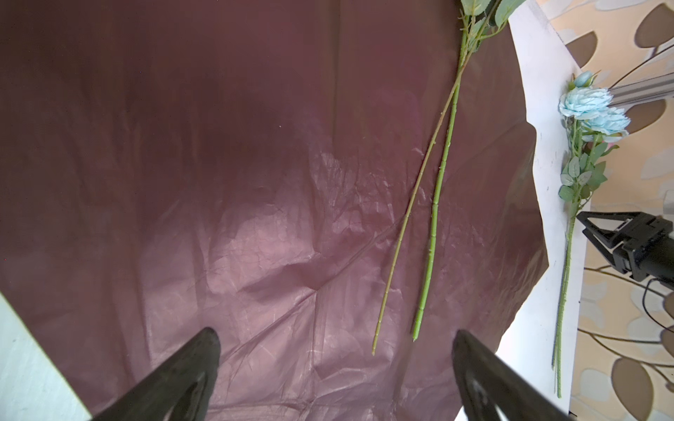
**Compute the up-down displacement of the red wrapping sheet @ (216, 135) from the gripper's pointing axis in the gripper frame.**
5.8 cm up in the tool frame.

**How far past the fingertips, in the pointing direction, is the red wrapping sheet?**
10.4 cm or so.

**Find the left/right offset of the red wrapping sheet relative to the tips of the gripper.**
It comes to 8.0 cm to the left.

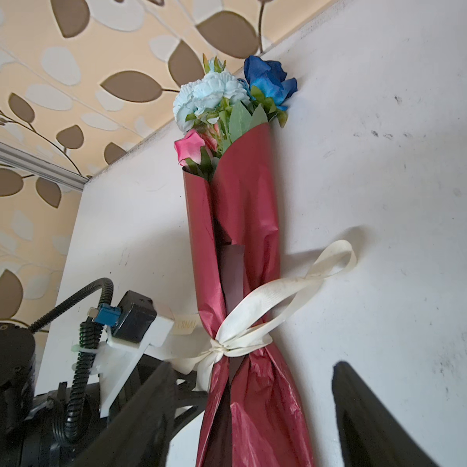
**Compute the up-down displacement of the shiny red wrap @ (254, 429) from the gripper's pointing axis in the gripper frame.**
16.2 cm down in the tool frame.

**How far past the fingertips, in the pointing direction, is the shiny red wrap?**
6.8 cm or so.

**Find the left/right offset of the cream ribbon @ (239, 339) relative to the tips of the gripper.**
It comes to 1.2 cm to the left.

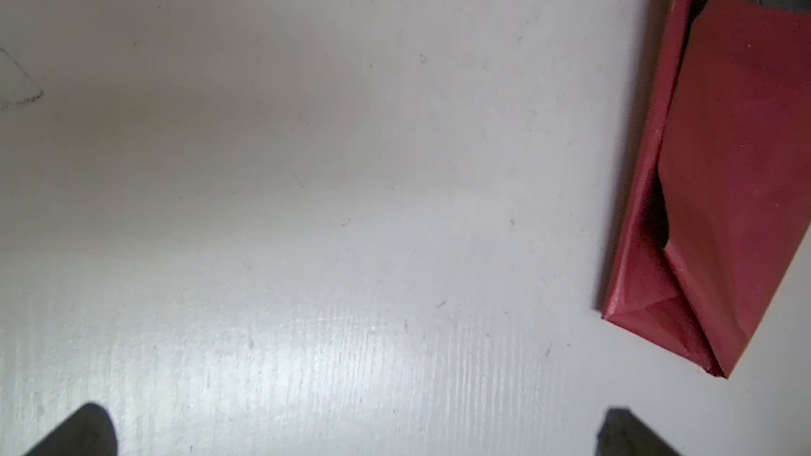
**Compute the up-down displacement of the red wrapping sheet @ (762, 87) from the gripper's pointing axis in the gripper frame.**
1.4 cm up in the tool frame.

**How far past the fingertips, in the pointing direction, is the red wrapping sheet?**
15.7 cm or so.

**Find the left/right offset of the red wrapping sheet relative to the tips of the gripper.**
It comes to 19.5 cm to the right.

